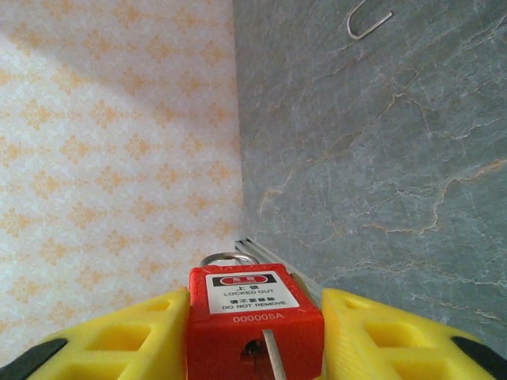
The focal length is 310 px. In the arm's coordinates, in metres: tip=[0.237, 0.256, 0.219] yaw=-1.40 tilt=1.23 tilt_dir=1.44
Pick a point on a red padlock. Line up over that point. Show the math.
Red padlock: at (238, 301)
Going straight down, the gripper lands at: (257, 303)
Offset right in the image ≈ 0.000 m
Offset up in the image ≈ 0.001 m
Image right, in the arm's axes = (cos(yaw), sin(yaw)) = (cos(-1.40), sin(-1.40)) = (0.170, -0.985)
Image up, in the arm's axes = (-sin(yaw), cos(yaw)) = (0.985, 0.170)
Move = offset right × image right + offset up × image up = 0.000 × (0.170, -0.985) + 0.001 × (0.985, 0.170) = (0.001, 0.000) m
Goal = tip + move = (0.237, 0.256) + (0.001, 0.000) = (0.238, 0.256) m
Length of the move = √(0.001² + 0.000²) = 0.001 m
Lined up before the move (within 0.02 m)? 0.001 < 0.02, so yes
